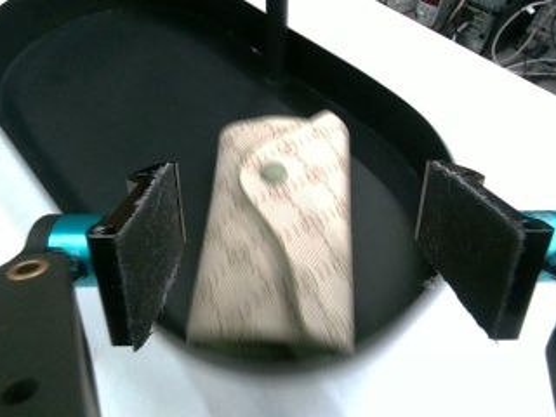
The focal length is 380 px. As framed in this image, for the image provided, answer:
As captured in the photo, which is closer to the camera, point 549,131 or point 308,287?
point 308,287

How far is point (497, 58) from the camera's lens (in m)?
1.221

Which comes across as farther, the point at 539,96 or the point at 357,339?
the point at 539,96

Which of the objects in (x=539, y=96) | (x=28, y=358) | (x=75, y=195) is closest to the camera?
(x=28, y=358)

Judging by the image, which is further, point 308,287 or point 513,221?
point 308,287

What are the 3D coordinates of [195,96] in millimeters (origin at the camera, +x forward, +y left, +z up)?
(224, 49, 67)

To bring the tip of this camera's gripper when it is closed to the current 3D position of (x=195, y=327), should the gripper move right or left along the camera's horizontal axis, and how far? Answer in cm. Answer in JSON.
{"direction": "left", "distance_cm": 3.5}

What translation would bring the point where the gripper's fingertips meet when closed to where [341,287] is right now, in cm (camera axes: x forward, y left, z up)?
(1.8, -1.5, -2.1)

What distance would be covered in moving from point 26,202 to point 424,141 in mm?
193

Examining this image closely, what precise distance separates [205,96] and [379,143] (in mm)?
105

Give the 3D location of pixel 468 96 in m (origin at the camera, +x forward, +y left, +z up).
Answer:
(0.245, -0.122, 0.072)

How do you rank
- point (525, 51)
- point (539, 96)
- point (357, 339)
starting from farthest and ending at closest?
point (525, 51) → point (539, 96) → point (357, 339)

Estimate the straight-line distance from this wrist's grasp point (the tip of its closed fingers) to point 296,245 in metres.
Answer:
0.022

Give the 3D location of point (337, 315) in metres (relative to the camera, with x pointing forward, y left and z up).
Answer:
(0.123, -0.019, -0.035)

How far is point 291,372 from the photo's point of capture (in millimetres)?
138

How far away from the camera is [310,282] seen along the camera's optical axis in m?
0.126

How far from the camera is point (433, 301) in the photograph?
15.8 cm

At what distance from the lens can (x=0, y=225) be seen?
0.175 metres

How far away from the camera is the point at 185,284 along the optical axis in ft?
0.519

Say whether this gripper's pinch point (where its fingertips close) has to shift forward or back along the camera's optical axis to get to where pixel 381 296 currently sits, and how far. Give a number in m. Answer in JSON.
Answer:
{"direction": "forward", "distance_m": 0.044}

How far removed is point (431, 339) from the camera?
149 millimetres

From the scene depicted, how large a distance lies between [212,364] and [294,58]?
6.63 inches

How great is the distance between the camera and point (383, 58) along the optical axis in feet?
0.893

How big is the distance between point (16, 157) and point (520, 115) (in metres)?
0.292

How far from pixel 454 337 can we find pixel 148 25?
271mm

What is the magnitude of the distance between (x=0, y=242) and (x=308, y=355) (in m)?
0.148

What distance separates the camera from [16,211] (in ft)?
0.588
